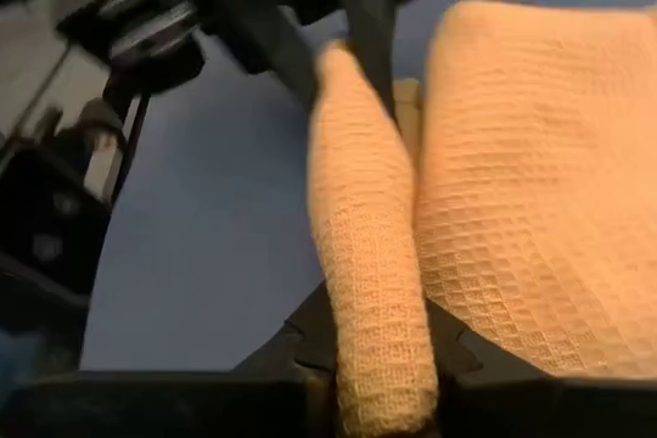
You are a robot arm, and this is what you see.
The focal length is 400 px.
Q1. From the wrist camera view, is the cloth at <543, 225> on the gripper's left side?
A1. no

